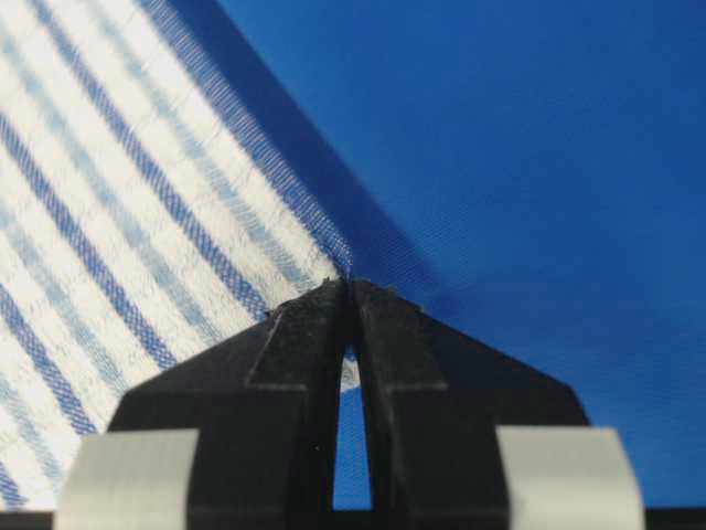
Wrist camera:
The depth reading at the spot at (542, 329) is 17 cm.
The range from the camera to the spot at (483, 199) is 17 cm.
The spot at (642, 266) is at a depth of 17 cm.
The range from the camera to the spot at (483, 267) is 17 cm.
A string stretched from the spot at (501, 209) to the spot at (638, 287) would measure 4 cm.
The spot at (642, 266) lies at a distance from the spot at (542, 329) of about 3 cm.
